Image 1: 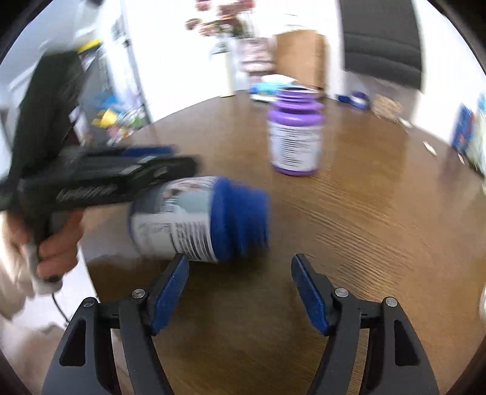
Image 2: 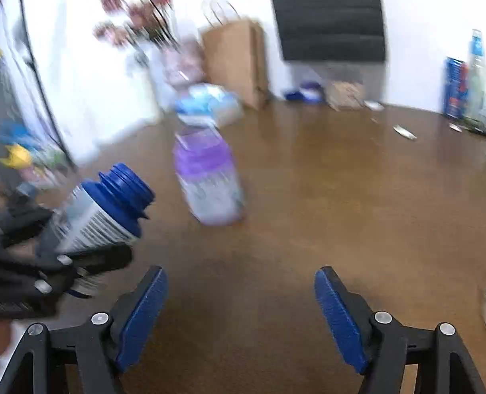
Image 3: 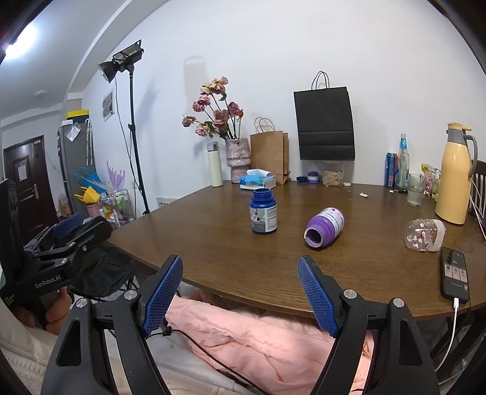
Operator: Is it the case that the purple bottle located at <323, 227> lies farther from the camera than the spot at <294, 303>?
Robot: yes
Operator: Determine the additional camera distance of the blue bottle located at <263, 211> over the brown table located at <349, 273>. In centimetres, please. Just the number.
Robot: 15.4
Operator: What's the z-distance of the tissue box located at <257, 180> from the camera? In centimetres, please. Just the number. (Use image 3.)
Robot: 79.1
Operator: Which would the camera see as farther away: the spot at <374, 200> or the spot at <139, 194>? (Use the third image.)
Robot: spot at <139, 194>
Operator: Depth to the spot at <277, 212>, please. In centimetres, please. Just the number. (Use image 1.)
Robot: 17.9
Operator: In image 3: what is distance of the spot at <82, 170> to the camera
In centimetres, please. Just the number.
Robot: 187.6
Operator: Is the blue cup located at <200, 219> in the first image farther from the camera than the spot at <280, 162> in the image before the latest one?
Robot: no
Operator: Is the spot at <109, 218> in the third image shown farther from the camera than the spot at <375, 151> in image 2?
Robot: yes
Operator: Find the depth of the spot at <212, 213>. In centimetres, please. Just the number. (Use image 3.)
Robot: 60.1
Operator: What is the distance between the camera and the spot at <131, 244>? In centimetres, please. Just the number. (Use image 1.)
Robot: 17.1
